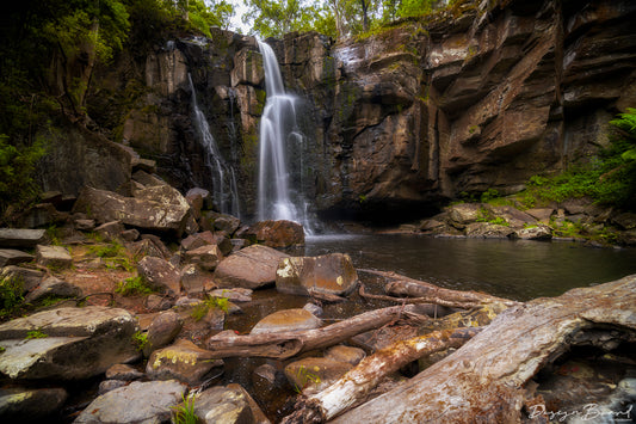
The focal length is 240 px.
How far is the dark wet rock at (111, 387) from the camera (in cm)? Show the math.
Edge pixels: (97, 394), (128, 381)
Real size: about 29.8 cm
Size in pixels = sqrt((128 - 97)^2 + (394 - 381)^2) = 34 px
Depth = focal length * real size / size in pixels = 240 * 29.8 / 34 = 210.4 cm
